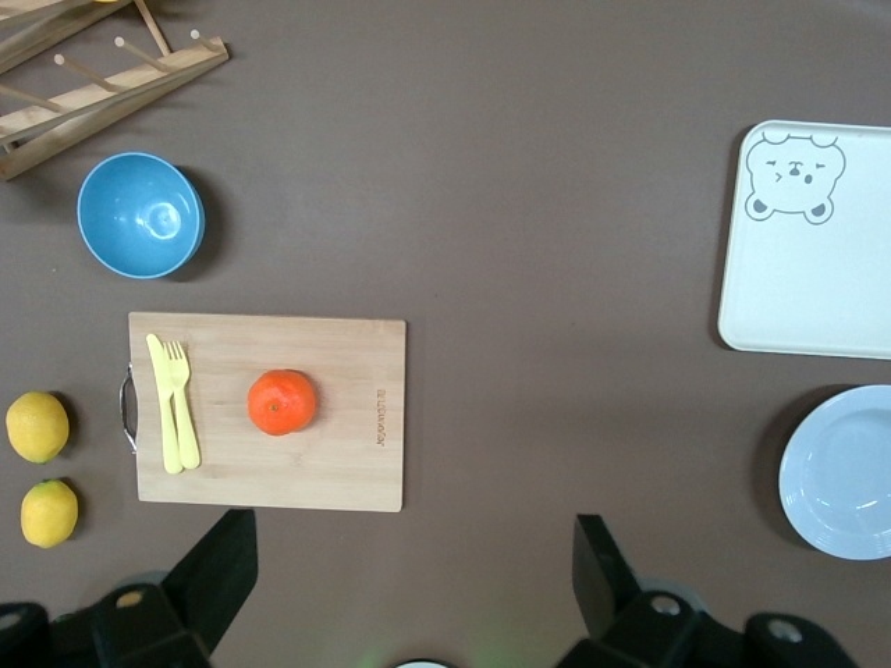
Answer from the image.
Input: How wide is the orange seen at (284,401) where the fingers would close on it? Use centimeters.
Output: I'd put it at 7.7 centimeters.
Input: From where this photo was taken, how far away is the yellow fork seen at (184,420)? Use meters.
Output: 0.647 meters or so.
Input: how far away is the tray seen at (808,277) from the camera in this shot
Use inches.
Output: Estimated at 24.9 inches.
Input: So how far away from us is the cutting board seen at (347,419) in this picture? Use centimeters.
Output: Approximately 65.3 centimeters.
